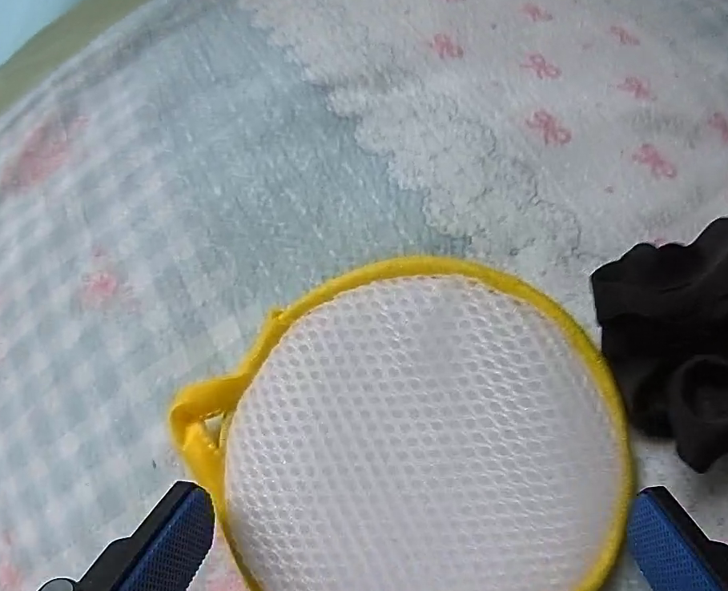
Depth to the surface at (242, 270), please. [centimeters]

The camera is 15.2 cm from the surface at (242, 270).

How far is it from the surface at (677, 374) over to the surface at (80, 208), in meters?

About 0.208 m.

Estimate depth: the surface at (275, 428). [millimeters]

Around 114 mm.

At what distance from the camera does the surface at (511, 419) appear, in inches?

It's 4.2 in away.

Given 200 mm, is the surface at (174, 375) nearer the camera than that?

Yes.

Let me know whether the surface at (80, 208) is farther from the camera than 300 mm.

No.

